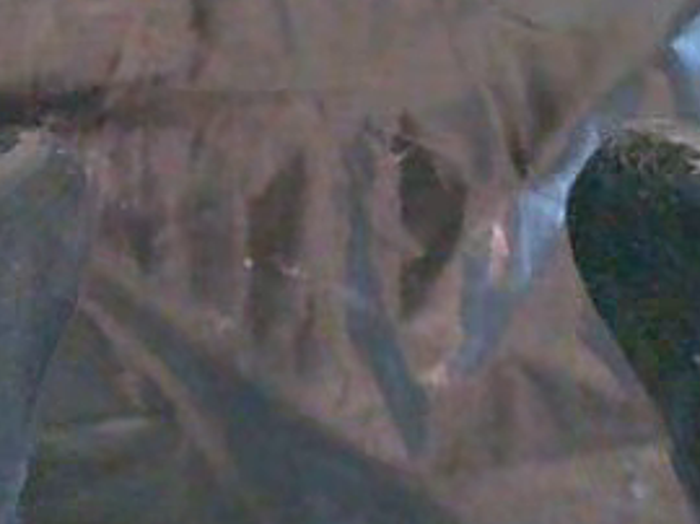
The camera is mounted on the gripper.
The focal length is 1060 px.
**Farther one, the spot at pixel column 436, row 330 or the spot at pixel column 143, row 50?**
the spot at pixel column 143, row 50

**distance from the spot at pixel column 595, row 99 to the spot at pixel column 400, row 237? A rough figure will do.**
80mm

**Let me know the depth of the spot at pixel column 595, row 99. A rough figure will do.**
285mm

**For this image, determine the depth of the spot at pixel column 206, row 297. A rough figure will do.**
213mm

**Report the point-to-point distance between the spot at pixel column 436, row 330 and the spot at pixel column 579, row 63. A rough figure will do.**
109mm

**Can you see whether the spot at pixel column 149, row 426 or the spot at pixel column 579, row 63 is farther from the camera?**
the spot at pixel column 579, row 63

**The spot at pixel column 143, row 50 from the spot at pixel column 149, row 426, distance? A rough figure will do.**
111mm

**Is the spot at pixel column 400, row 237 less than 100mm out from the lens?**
no

